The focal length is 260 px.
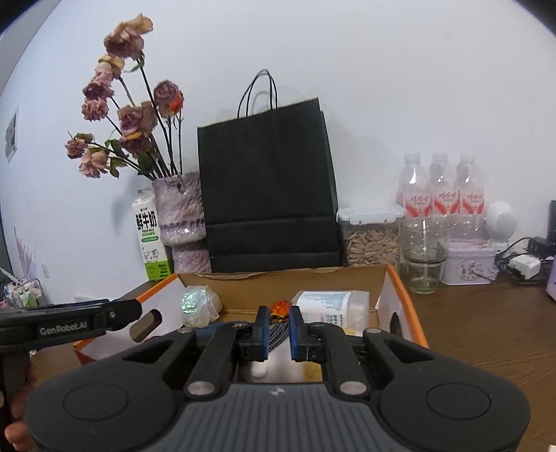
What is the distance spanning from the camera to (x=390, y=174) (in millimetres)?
480

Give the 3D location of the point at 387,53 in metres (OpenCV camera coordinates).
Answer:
(0.233, -0.422, 0.393)

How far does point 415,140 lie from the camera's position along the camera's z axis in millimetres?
441

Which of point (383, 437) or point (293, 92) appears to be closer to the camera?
point (383, 437)

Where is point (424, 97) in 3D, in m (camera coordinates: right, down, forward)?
(0.304, -0.320, 0.404)

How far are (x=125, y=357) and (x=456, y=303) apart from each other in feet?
1.352

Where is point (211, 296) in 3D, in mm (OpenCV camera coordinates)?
(-95, 64, 351)

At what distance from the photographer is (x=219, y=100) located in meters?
0.531

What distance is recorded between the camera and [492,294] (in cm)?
31.1

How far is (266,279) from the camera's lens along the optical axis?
0.371m

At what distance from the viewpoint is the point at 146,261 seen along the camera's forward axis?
601 millimetres

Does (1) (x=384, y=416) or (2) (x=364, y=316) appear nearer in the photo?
(1) (x=384, y=416)

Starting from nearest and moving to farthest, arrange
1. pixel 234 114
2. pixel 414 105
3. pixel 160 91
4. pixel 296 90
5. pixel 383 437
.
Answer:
pixel 383 437
pixel 160 91
pixel 414 105
pixel 296 90
pixel 234 114

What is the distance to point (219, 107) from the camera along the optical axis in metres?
0.537

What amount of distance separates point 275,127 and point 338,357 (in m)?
0.427

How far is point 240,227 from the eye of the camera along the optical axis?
48.6 cm

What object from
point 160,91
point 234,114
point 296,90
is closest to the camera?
point 160,91

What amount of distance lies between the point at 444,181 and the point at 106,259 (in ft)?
3.500

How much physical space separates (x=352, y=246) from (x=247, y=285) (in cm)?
19.3

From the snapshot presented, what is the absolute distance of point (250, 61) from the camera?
1.583 feet

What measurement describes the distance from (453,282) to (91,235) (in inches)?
44.47

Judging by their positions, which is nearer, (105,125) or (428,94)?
(428,94)

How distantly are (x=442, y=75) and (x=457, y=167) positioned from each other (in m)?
0.209
